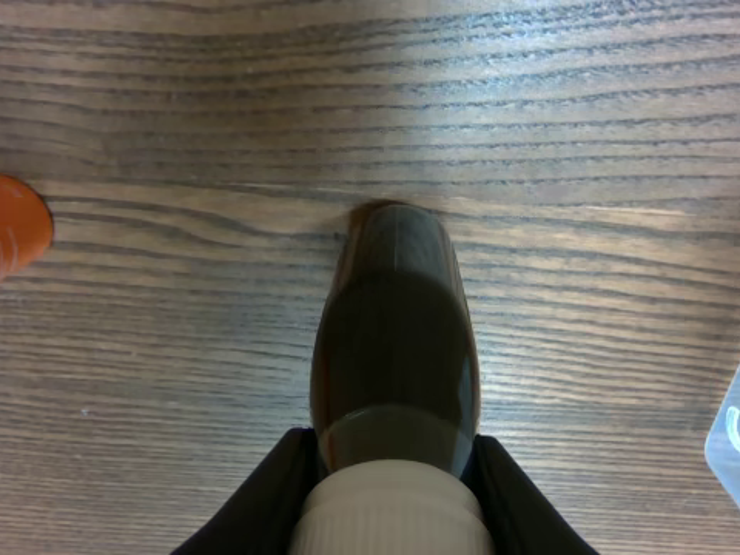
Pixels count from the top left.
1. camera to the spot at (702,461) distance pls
18.5 cm
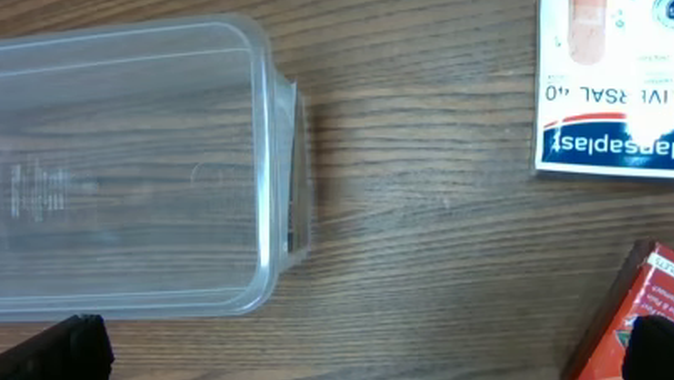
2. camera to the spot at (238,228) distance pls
34.3 cm
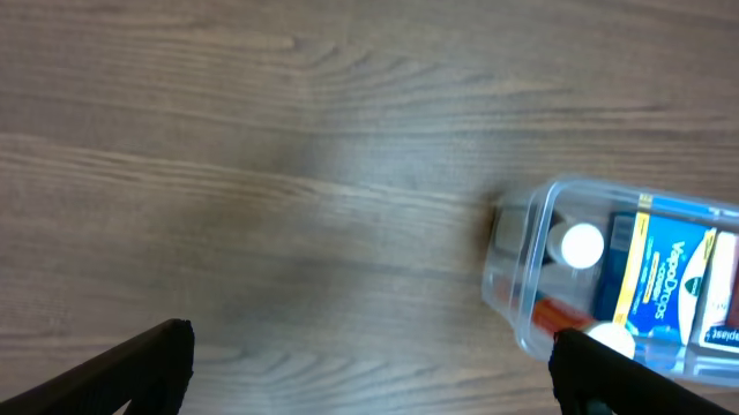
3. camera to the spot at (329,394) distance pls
34.7 cm
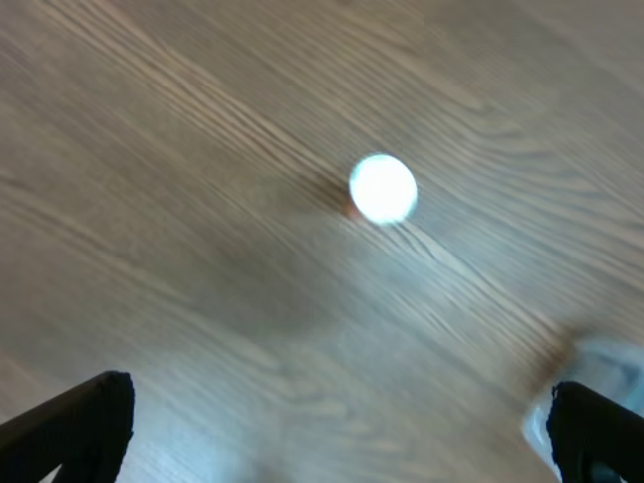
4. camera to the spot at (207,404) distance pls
36.8 cm
